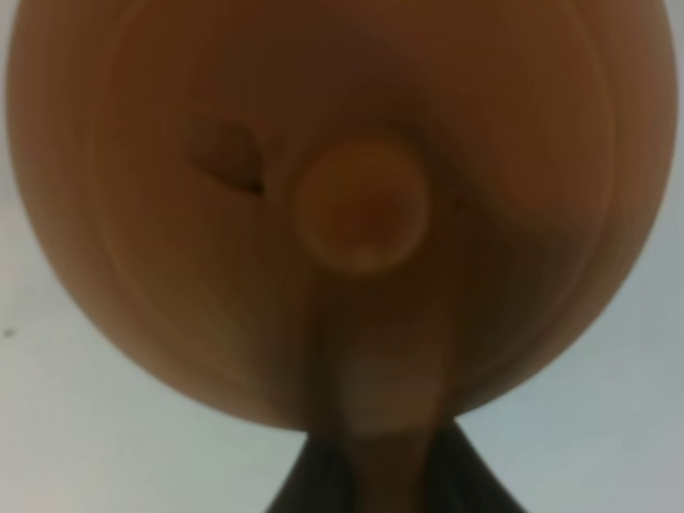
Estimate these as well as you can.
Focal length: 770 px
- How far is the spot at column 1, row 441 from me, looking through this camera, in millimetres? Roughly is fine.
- Approx. 226 mm
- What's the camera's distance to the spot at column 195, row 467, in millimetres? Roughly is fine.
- Approx. 241 mm
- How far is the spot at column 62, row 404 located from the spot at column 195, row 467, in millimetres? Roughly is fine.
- Approx. 45 mm
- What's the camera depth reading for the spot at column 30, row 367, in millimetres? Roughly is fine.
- Approx. 217 mm
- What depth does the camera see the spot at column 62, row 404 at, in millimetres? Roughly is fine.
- Approx. 224 mm
